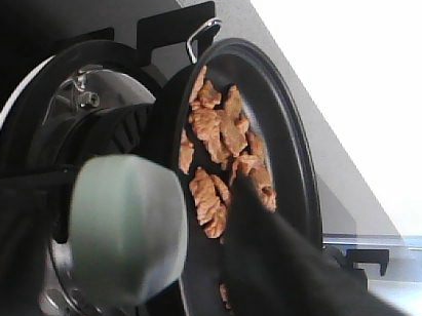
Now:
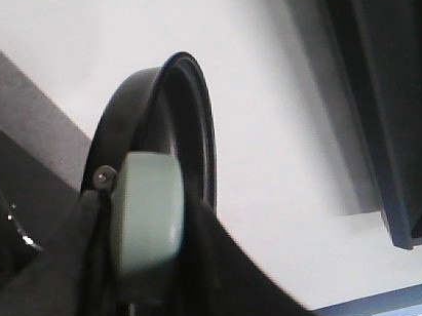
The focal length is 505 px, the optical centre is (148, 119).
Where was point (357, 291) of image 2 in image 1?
out of view
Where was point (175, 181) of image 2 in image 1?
moved
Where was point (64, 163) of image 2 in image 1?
hidden
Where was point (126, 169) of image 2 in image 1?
moved
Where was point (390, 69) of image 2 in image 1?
out of view
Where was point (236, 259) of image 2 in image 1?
on the gripper
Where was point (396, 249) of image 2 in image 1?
out of view
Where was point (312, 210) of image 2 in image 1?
out of view
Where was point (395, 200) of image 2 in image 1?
out of view
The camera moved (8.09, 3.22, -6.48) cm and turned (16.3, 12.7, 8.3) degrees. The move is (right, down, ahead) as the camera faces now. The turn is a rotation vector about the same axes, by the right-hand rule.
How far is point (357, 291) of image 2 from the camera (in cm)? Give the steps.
Same point in image 1: out of view, so can't triangulate
Estimated depth ≈ 109.7 cm
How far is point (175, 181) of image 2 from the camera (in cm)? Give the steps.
Same point in image 1: it moved, so can't triangulate
Estimated depth ≈ 10.6 cm
